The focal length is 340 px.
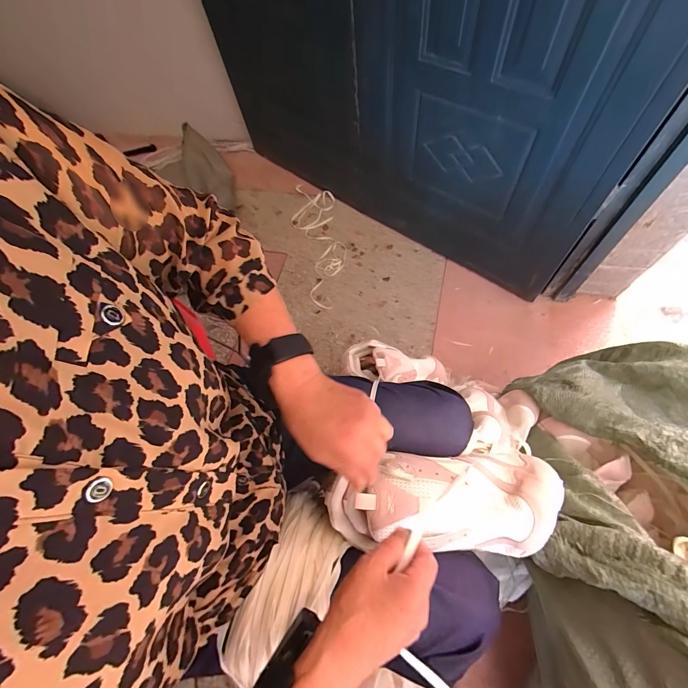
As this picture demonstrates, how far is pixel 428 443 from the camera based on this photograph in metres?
0.41

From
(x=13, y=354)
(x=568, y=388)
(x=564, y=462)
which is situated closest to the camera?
(x=13, y=354)

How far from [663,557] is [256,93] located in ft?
4.96

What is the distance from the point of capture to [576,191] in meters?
0.71

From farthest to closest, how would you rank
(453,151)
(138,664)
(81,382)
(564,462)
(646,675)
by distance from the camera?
(453,151) > (564,462) > (646,675) > (138,664) > (81,382)

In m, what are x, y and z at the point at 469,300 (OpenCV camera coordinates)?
(0.387, -0.133, 1.033)

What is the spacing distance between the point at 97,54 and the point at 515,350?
1855 millimetres

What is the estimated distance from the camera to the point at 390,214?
3.740 feet

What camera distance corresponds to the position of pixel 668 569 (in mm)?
366

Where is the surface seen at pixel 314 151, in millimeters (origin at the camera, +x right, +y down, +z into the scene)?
(-99, -655, 1144)

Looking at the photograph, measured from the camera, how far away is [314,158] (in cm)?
117.2

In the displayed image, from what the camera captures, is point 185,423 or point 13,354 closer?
point 13,354

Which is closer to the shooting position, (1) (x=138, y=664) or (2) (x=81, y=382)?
(2) (x=81, y=382)

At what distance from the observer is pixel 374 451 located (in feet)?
1.03

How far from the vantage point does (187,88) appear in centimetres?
132.4

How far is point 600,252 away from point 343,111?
75.8cm

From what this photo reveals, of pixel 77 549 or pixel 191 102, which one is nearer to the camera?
pixel 77 549

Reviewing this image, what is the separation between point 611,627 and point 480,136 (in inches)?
34.00

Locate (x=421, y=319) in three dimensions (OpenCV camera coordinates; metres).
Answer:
(0.233, -0.073, 1.014)

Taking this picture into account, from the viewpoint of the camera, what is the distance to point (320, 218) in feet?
4.12

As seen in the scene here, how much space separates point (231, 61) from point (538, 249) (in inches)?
45.96

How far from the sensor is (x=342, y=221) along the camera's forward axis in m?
1.22

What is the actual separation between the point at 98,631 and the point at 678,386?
81.7cm
